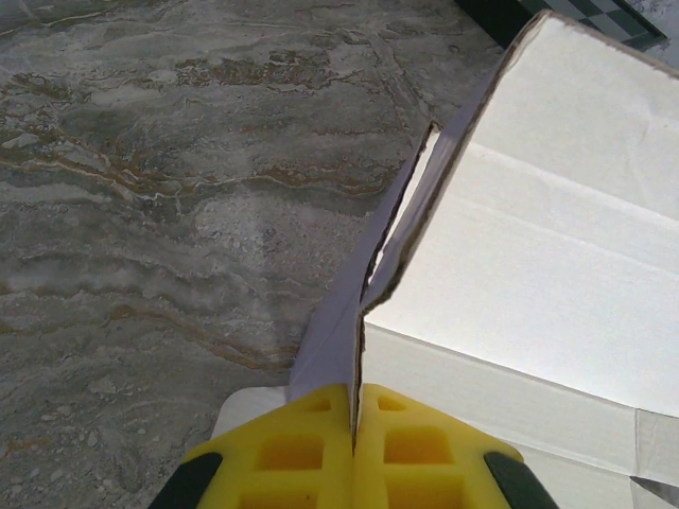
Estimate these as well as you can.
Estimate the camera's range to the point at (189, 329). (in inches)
7.9 in

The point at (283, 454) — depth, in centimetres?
7.2 cm

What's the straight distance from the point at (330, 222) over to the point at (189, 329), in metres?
0.103 m

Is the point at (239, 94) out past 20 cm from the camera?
Yes

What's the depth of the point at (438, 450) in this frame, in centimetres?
6.8 cm

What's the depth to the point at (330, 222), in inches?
10.1 in

